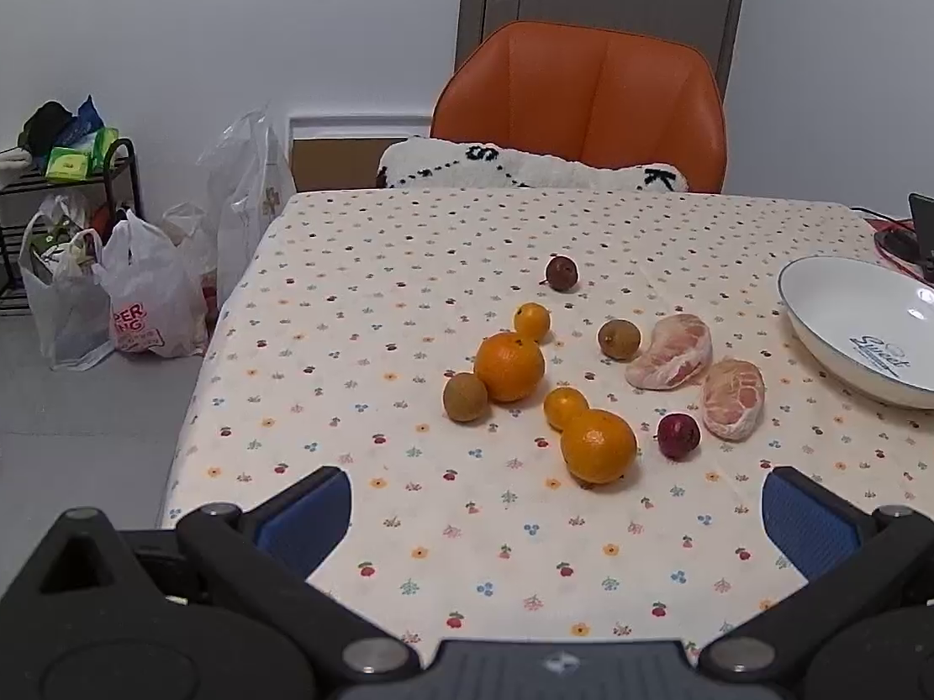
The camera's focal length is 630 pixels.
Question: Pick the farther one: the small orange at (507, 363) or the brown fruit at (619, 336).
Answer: the brown fruit

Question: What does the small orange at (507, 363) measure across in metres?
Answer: 0.037 m

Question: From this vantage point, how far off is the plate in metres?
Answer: 0.483 m

